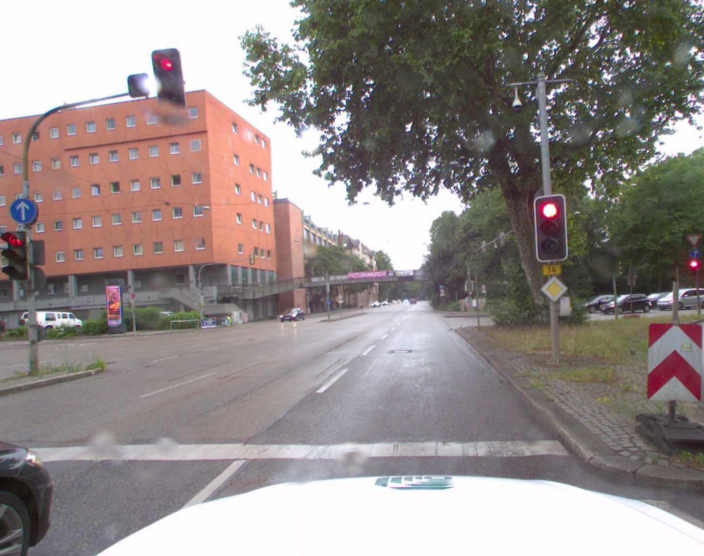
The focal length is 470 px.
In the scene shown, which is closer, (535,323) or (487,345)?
(487,345)

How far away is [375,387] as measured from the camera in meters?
8.38

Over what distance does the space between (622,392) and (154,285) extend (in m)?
65.0

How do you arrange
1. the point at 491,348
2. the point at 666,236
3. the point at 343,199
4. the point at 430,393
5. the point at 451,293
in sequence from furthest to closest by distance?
the point at 451,293
the point at 666,236
the point at 343,199
the point at 491,348
the point at 430,393

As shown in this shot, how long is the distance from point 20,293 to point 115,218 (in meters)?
20.1

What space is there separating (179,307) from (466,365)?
5191 cm

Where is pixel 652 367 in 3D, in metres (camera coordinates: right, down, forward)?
(2.94, 0.86, 4.28)

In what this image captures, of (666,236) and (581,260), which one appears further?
(581,260)

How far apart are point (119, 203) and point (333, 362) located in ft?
191

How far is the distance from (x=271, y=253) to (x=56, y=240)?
2658cm

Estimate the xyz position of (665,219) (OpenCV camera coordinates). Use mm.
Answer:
(35487, -6561, 49889)

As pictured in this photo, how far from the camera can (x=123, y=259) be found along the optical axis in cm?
6211

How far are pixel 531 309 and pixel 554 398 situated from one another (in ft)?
56.7

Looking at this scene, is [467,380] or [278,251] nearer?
[467,380]

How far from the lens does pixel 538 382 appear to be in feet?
24.0

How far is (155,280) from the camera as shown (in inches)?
2549

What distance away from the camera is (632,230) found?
2160 inches

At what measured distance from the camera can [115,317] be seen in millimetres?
44048

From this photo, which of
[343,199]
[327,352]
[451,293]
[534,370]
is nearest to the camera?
[534,370]

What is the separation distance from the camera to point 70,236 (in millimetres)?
64212

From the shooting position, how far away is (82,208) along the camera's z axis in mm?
64052

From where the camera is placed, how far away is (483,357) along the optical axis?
1184cm

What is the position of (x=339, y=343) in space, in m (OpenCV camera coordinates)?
(-0.41, 2.53, 18.52)
